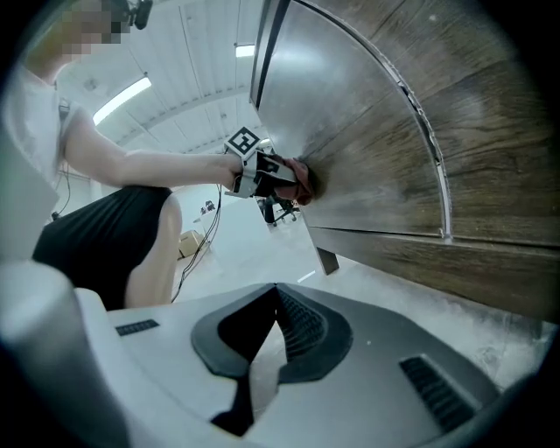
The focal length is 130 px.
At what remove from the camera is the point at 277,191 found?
32.8 centimetres

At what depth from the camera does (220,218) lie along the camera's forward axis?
1.543 meters

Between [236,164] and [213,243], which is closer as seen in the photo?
[236,164]

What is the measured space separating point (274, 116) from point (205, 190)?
4.598m

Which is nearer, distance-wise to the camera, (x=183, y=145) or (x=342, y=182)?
(x=342, y=182)

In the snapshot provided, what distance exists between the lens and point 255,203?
1630 millimetres

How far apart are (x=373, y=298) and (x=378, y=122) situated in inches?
15.11

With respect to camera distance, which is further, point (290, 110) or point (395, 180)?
point (290, 110)

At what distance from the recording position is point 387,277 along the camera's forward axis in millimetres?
307

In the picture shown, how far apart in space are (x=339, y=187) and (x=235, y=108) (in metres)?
3.856

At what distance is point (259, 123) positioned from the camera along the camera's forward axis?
12.200ft

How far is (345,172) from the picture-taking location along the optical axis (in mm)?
211

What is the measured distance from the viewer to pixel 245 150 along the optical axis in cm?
25.4

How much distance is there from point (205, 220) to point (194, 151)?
3.375m

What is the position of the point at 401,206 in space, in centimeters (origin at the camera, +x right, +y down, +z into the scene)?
(16.3, -2.0, 13.9)

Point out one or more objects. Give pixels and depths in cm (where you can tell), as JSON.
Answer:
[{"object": "cloth", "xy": [304, 180], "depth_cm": 29.3}, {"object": "cabinet", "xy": [402, 175]}]

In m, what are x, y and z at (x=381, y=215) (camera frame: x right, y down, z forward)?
(0.160, -0.009, 0.175)

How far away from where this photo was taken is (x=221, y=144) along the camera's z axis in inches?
144.43
